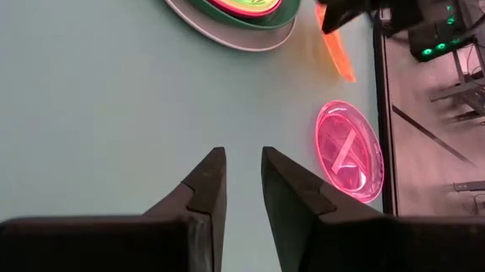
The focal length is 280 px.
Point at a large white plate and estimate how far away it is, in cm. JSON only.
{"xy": [251, 40], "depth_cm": 37.3}
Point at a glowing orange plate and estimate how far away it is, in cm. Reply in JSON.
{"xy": [344, 65], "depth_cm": 48.0}
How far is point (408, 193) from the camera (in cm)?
207.6
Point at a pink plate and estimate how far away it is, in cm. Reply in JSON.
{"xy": [347, 142], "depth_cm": 43.0}
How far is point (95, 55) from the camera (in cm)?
26.5
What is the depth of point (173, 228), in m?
0.036
